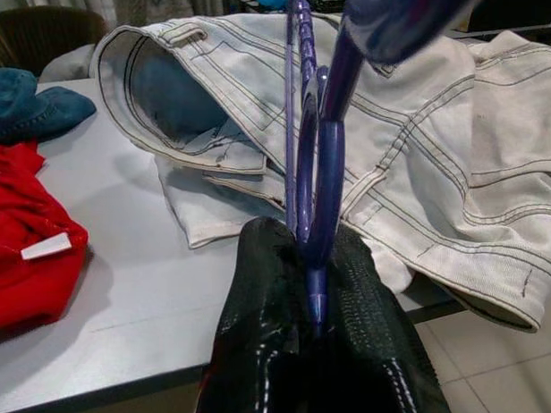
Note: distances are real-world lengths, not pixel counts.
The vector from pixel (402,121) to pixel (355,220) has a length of 0.086 meters.
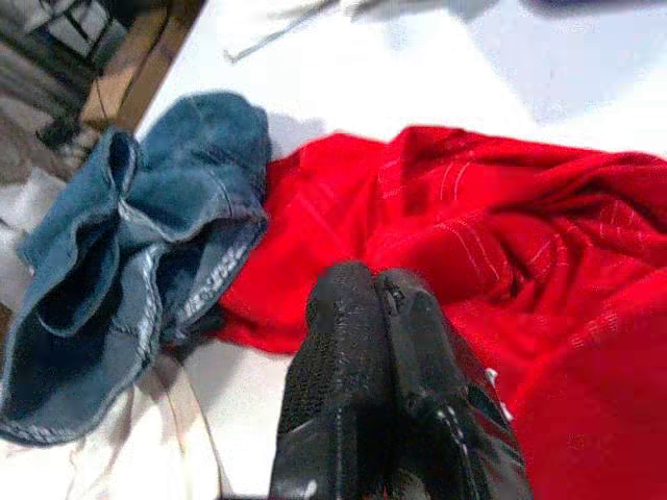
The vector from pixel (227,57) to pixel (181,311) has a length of 0.360 meters.
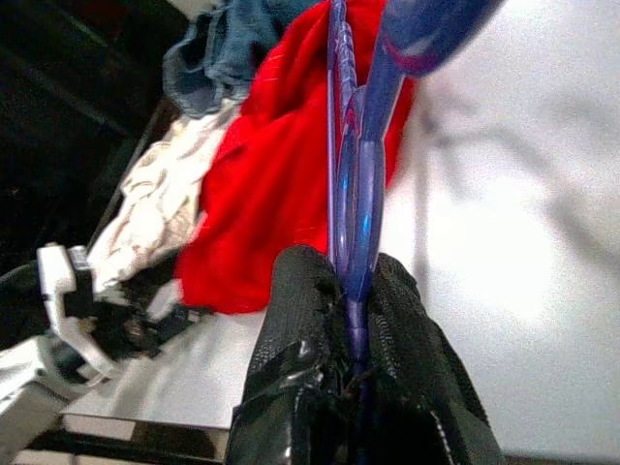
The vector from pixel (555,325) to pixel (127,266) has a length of 0.433 meters.
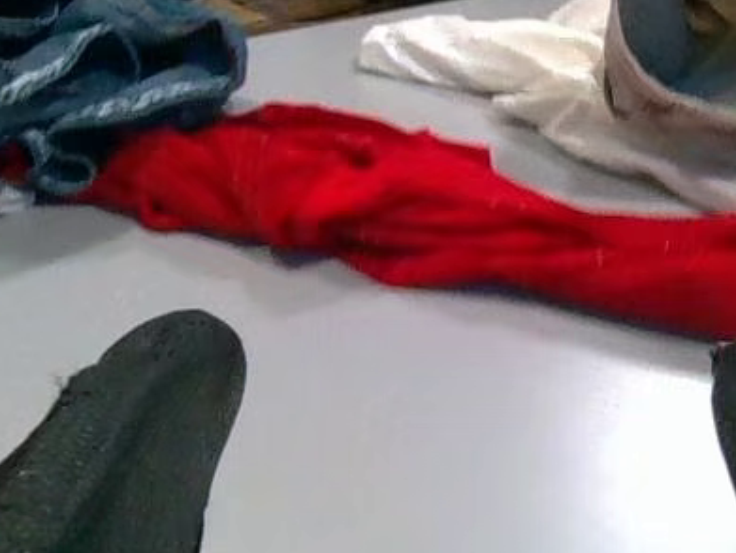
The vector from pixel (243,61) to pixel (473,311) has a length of 0.222 meters.
